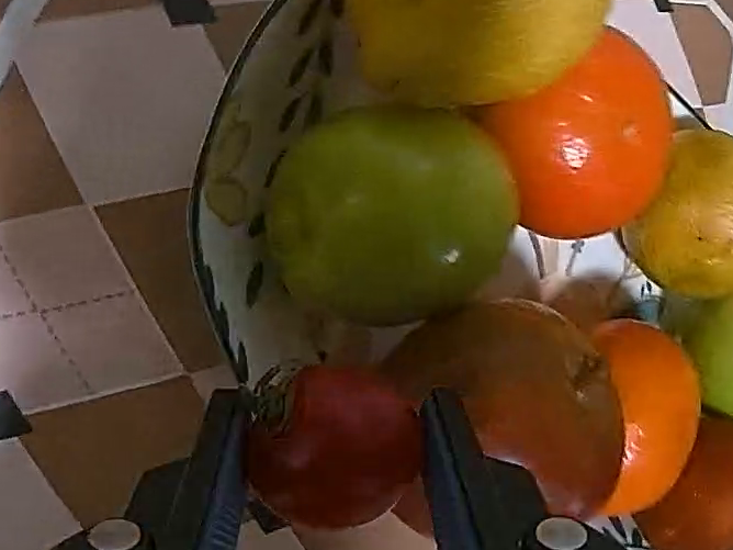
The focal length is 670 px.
Measuring horizontal pixel position from the image's left edge, is the orange near <585, 144> nearer to that edge than the green apple?
No.
If the red fruit near <333, 452> and the orange near <585, 144> swapped places, which way would the orange near <585, 144> have to move across the image, right or left?
Left.
Pulled directly away from the camera, would the orange near <585, 144> lead the way ahead of the red fruit near <333, 452>?
Yes.
